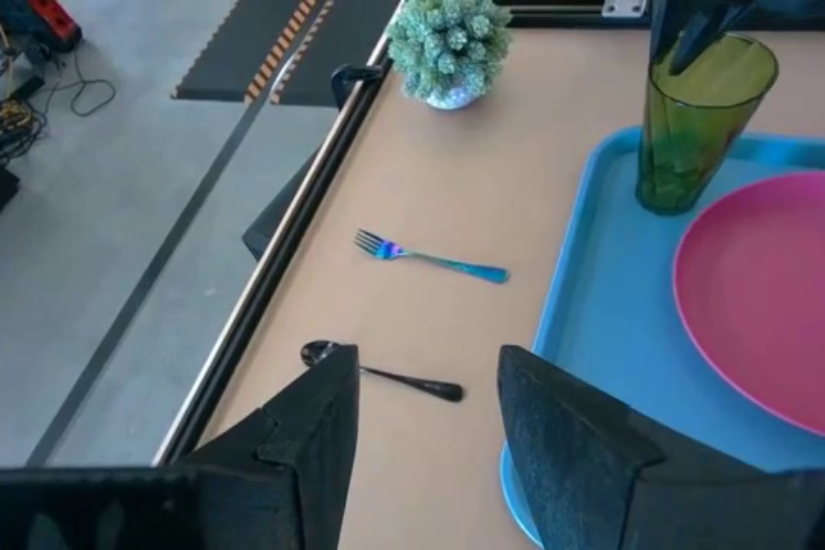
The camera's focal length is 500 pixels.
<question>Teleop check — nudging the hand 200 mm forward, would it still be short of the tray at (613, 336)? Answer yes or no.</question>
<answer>yes</answer>
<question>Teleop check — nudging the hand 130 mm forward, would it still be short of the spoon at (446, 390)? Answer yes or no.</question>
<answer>yes</answer>
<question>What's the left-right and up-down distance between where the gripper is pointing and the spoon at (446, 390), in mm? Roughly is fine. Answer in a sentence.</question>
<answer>To line the gripper up with the spoon at (446, 390), it should move 49 mm right and 211 mm down.</answer>
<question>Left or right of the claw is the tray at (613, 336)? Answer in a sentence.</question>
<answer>The side of the gripper that the tray at (613, 336) is on is the right.</answer>
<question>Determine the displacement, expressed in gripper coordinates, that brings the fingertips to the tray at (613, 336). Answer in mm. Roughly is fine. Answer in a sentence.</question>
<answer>In the end effector's own frame, reaching the tray at (613, 336) takes a move of 203 mm right, 153 mm down and 321 mm forward.</answer>
